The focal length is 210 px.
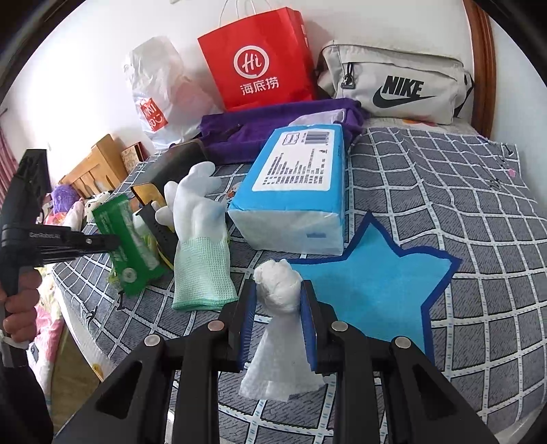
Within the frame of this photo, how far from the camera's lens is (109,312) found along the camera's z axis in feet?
0.618

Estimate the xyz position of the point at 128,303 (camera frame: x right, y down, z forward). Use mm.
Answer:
(-177, 84, 194)

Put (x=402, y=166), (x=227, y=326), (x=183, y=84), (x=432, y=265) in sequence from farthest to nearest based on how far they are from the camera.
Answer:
(x=183, y=84) → (x=402, y=166) → (x=432, y=265) → (x=227, y=326)

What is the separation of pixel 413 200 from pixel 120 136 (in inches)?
45.83

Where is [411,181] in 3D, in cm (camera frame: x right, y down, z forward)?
(15.8, -6.0, 20.7)

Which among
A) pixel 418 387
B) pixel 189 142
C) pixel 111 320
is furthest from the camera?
pixel 189 142

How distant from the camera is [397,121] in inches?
13.47

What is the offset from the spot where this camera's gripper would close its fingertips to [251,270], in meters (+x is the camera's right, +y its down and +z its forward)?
(-0.025, -0.002, 0.056)

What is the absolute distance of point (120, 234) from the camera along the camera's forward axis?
0.193 m

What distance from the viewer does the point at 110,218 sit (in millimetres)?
189

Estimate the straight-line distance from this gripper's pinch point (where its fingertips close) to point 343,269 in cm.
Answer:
6.4

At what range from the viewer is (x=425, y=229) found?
0.158 m

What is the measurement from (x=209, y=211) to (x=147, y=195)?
163 mm

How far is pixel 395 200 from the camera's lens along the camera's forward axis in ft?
0.654

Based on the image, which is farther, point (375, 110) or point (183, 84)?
point (183, 84)

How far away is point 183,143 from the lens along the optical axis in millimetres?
318

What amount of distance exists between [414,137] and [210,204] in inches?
13.65

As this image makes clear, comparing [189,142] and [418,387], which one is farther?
[189,142]

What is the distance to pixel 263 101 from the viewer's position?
43.2 centimetres

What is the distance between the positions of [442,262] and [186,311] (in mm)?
229

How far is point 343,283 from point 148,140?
968 millimetres

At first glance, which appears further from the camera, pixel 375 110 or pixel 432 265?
pixel 375 110

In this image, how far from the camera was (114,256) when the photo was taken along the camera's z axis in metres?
0.186

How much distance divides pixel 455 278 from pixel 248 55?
529 mm

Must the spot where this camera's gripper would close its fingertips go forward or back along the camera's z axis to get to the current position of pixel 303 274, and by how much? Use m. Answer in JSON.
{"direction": "forward", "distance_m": 0.042}

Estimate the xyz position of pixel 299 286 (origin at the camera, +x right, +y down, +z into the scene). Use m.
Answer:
(0.013, 0.031, 0.119)

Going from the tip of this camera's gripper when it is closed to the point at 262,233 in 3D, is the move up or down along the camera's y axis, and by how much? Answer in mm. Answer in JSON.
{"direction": "up", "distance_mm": 36}
